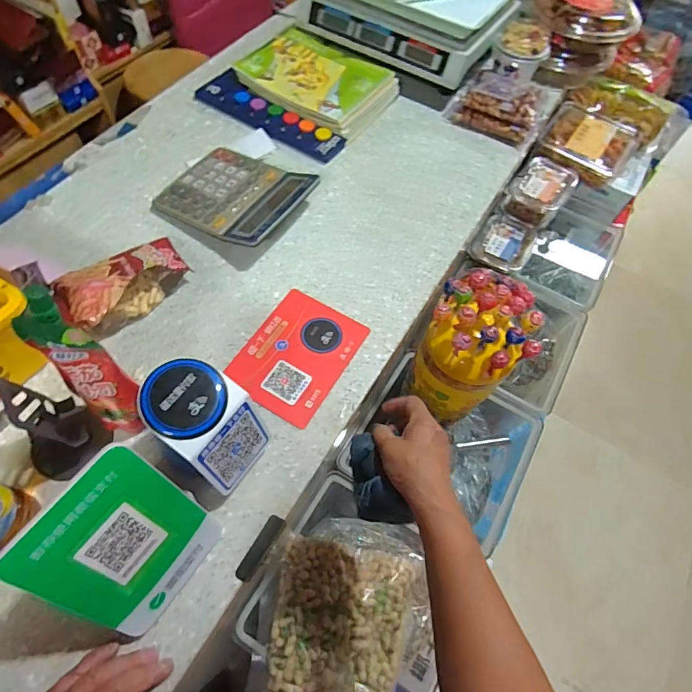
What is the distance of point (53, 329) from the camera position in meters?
0.33

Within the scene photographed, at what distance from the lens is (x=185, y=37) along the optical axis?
1.52 metres

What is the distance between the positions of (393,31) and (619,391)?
1.43 meters

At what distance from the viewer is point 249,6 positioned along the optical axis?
1.59 metres

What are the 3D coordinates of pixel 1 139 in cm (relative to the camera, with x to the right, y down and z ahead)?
(-90.2, -53.8, 111.8)

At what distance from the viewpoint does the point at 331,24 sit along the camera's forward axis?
0.83m

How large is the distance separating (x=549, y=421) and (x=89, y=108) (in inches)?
69.19

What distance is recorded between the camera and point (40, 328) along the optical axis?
33.6 cm

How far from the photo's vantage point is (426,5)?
781mm

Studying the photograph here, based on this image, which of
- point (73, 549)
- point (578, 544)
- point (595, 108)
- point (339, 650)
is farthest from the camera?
point (578, 544)

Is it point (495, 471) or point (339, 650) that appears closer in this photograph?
point (339, 650)

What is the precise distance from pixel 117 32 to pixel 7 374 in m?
1.41

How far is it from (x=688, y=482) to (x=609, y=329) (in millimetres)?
581

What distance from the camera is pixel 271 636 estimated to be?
2.050 feet

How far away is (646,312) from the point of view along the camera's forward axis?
1.58 meters

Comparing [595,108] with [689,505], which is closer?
[595,108]

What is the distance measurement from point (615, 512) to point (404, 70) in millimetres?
1398

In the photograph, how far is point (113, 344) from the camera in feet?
1.72

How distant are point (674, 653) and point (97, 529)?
1.60m

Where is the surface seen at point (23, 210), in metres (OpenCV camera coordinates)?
(-0.472, -0.196, 0.622)

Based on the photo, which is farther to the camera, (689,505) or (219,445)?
(689,505)

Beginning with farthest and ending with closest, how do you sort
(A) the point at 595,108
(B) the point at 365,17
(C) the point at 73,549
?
(A) the point at 595,108
(B) the point at 365,17
(C) the point at 73,549

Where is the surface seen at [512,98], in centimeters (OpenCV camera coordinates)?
(27.9, -41.9, 77.4)
